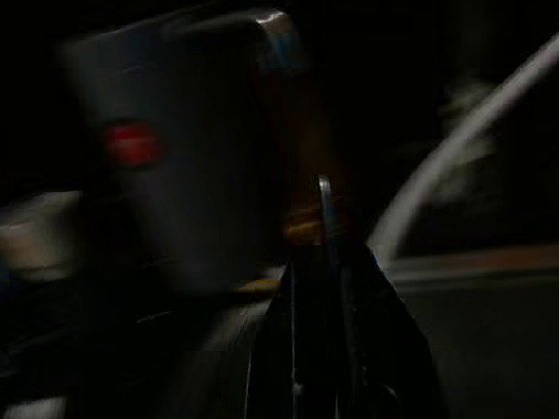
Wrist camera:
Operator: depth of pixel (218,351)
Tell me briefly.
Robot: Pixel (218,351) sits about 15.5 inches away.
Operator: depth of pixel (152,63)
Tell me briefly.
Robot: Pixel (152,63) sits about 12.4 inches away.
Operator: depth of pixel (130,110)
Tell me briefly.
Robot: Pixel (130,110) sits about 13.1 inches away.
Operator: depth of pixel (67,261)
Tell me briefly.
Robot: Pixel (67,261) sits about 20.4 inches away.
